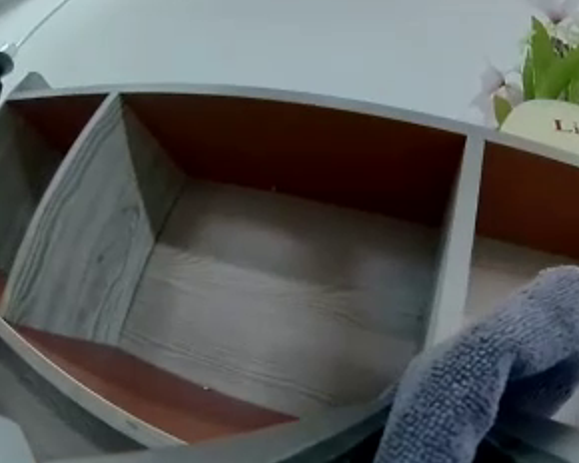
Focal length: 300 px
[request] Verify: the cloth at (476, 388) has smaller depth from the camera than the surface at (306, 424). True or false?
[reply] True
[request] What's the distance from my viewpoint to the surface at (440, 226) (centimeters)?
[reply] The depth is 27.2 cm.
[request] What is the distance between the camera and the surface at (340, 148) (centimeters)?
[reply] Estimated at 23.2 cm.
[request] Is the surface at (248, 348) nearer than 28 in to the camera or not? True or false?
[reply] True
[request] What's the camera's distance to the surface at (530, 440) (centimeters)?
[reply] 4.5 cm, roughly.
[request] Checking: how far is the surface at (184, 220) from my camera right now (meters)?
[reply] Close to 0.369 m.
